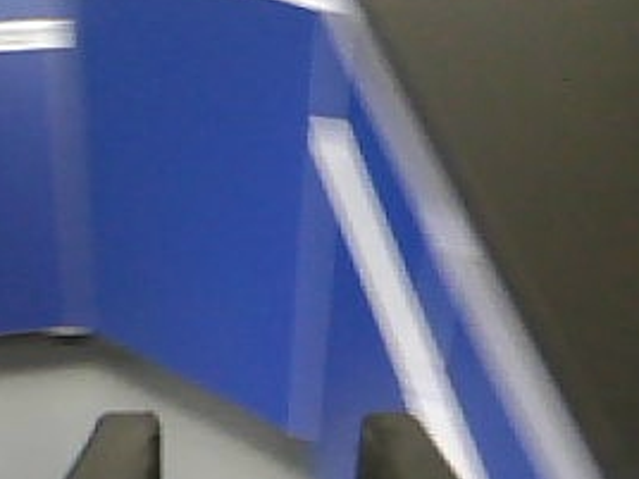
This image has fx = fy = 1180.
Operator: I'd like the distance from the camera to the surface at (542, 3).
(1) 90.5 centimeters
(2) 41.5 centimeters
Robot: 1
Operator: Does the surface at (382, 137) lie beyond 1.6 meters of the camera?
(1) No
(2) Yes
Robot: 1
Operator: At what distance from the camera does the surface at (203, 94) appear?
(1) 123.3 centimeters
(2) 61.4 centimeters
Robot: 1
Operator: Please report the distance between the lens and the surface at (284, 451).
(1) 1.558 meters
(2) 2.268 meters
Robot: 1
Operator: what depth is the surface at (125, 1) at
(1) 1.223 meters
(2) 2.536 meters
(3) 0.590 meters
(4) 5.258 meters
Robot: 1
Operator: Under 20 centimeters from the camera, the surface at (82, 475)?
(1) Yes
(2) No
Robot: 1
